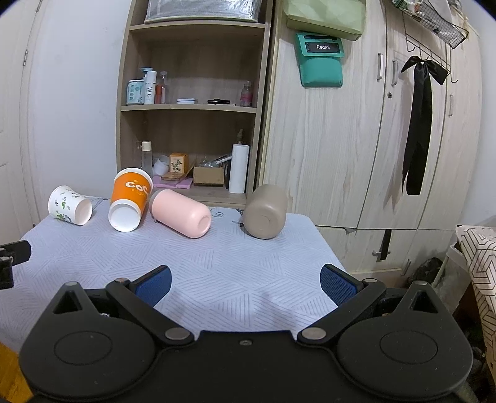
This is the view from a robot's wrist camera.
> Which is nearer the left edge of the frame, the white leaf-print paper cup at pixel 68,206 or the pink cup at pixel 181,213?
the white leaf-print paper cup
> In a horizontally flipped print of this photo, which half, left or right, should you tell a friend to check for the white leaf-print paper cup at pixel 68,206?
right
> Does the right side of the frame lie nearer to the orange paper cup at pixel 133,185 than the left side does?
no
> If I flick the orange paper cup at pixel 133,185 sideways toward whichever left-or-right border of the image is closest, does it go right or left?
left
